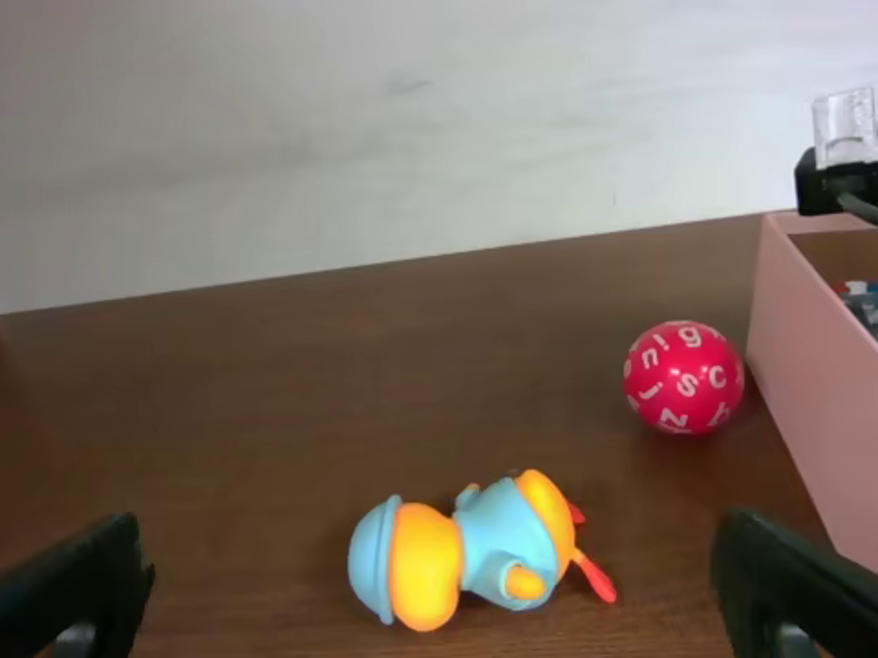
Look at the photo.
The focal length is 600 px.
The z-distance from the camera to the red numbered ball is 32 cm.
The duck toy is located 17 cm from the end effector's fingertips.
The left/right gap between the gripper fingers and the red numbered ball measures 13 cm right.
